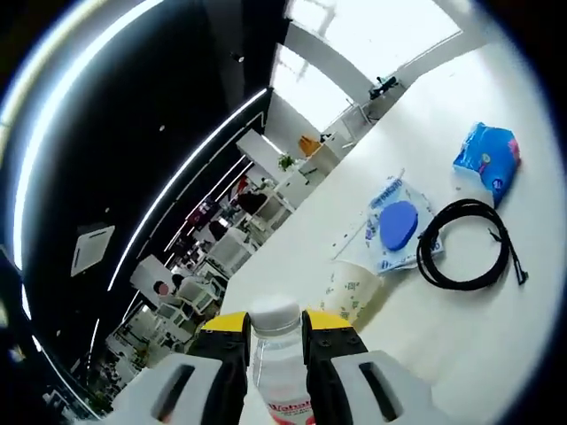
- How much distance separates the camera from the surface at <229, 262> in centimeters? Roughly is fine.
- The surface at <229, 262> sits about 328cm away.
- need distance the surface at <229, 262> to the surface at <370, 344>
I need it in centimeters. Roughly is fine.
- Roughly 332cm.
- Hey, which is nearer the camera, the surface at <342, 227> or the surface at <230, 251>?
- Pretty sure it's the surface at <342, 227>.
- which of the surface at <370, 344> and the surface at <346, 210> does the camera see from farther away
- The surface at <346, 210> is deeper.
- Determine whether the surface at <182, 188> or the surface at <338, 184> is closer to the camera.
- It looks like the surface at <338, 184> is nearer.
